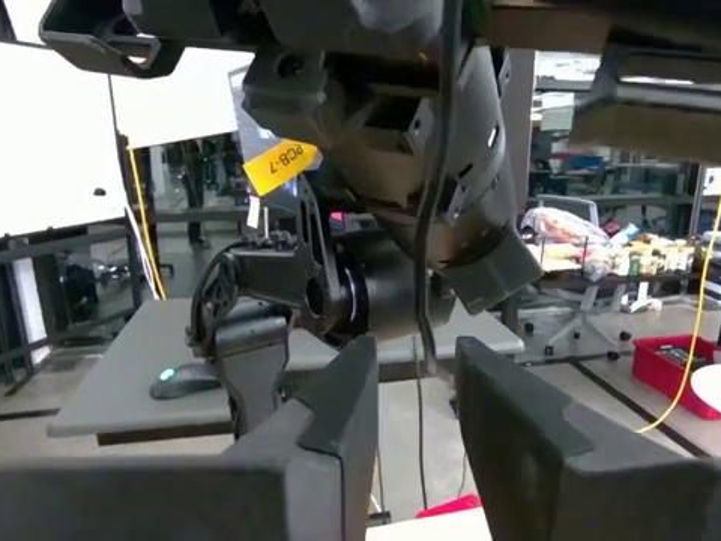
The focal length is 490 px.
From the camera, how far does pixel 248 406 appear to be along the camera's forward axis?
18.57 inches

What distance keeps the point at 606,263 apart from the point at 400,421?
119.6cm

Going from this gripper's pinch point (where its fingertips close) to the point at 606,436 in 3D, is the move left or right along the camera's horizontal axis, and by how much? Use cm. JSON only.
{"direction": "right", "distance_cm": 1.8}

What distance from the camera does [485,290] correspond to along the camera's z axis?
205mm

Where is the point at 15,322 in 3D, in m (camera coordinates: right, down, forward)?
(-1.812, 0.273, 2.586)

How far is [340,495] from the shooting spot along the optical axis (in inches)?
2.42

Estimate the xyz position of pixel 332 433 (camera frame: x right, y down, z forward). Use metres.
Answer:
(-0.004, 0.021, 0.064)

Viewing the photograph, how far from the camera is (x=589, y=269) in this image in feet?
6.62

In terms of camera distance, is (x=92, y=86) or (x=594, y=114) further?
(x=92, y=86)

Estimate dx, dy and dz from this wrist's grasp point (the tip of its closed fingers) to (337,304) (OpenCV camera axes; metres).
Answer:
(-0.024, -0.004, 0.111)

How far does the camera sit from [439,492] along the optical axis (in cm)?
190.1

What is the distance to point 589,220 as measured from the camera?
2.56m

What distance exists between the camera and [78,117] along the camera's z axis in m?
2.52

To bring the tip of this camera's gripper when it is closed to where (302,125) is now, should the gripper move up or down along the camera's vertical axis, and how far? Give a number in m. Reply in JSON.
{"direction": "up", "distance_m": 0.052}

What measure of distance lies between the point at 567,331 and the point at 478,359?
3346mm

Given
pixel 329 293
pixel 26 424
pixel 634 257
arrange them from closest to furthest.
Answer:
1. pixel 329 293
2. pixel 634 257
3. pixel 26 424

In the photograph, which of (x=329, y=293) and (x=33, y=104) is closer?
(x=329, y=293)

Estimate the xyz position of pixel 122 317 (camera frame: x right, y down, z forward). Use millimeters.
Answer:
(-1464, 292, 3024)

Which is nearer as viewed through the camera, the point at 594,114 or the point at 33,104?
the point at 594,114

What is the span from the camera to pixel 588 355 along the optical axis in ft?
9.99

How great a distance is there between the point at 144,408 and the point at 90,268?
103.02 inches

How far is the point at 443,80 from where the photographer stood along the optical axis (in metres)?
0.10

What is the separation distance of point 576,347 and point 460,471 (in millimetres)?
1532

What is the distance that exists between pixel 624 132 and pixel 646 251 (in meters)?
2.35

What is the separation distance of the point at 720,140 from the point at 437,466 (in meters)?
2.17

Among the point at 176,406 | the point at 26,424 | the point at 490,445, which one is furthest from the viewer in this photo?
the point at 26,424

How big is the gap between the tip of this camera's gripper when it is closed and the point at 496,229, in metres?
0.10
